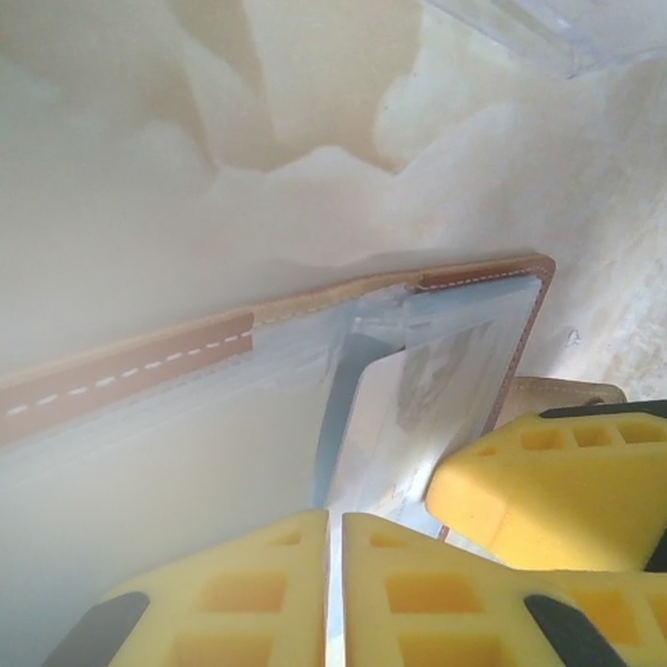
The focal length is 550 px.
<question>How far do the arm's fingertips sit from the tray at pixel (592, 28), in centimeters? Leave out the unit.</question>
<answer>10.9</answer>
